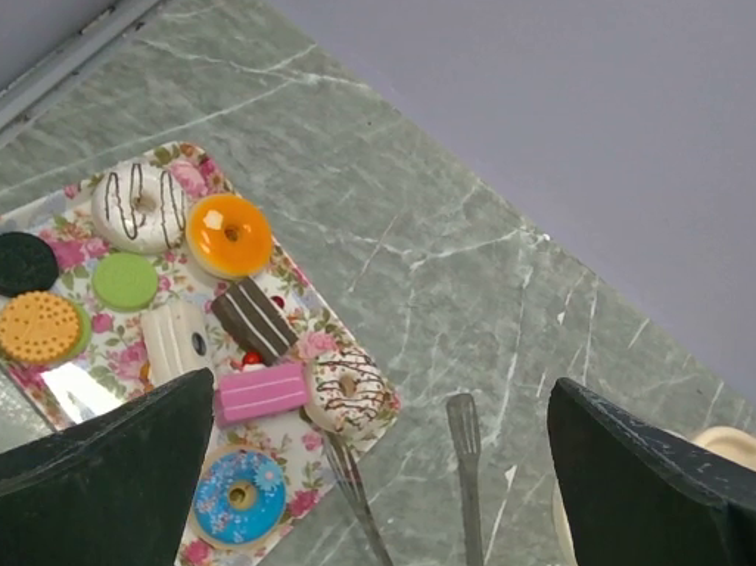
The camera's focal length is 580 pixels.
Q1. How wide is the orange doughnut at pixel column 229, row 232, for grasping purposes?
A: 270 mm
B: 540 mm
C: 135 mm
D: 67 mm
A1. D

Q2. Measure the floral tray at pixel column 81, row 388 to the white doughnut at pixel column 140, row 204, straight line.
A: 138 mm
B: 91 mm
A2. A

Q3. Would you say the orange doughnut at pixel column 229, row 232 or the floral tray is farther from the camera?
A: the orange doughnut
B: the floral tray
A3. A

